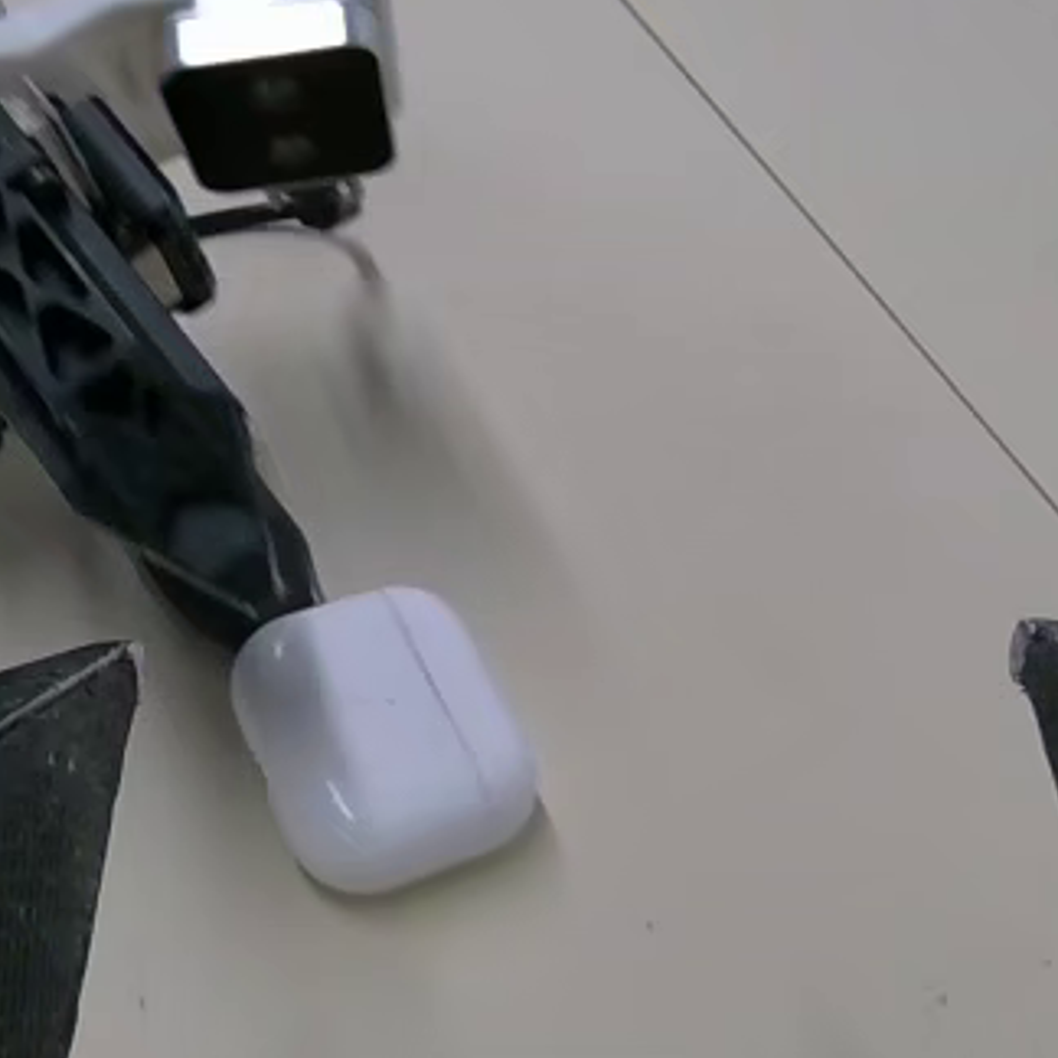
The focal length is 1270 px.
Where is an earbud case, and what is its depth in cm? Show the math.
Position in the image: (386, 736)
Edge pixels: (332, 603), (440, 873)
Apparent size = √((440 − 332)² + (873 − 603)²) = 291 px
Actual size ≈ 5.4 cm
Distance = focal length × actual size / apparent size = 1270 × 5.4 / 291 = 23.6 cm
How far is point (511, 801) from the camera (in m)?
0.23
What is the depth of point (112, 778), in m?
0.10
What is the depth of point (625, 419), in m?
0.31
